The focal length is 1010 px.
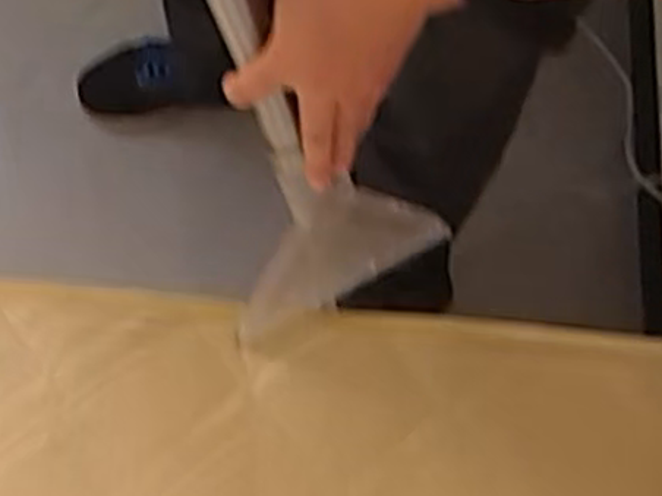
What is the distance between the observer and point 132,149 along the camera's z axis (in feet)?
4.150

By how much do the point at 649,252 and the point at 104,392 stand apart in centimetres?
72.6

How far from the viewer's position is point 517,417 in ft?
2.445

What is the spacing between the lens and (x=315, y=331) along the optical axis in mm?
767

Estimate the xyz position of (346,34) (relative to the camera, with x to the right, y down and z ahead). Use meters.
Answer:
(0.008, -0.117, 0.552)

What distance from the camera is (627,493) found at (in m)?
0.730

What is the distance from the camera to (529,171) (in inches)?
43.25

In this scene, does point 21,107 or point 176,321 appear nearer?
point 176,321

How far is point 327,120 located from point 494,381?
0.260 metres

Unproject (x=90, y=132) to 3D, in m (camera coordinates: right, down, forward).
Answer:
(-0.309, -0.148, 1.274)

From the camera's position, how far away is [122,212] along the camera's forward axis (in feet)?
4.093

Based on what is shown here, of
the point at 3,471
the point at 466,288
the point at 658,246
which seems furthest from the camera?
the point at 658,246

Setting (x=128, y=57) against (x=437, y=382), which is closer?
(x=437, y=382)

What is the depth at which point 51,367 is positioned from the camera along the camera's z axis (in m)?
0.756

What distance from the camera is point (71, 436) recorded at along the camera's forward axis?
74.4cm

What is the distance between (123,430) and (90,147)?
60.1cm

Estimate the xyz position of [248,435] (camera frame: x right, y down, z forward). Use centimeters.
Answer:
(-6.2, 14.0, 75.0)

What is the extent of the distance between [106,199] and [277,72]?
71.4 cm

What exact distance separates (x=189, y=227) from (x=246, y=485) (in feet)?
1.795

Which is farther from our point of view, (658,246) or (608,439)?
(658,246)

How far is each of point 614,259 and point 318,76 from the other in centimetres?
73.6

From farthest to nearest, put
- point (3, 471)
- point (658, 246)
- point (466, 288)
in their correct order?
point (658, 246) > point (466, 288) > point (3, 471)

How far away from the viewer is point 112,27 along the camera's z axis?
128.8 centimetres
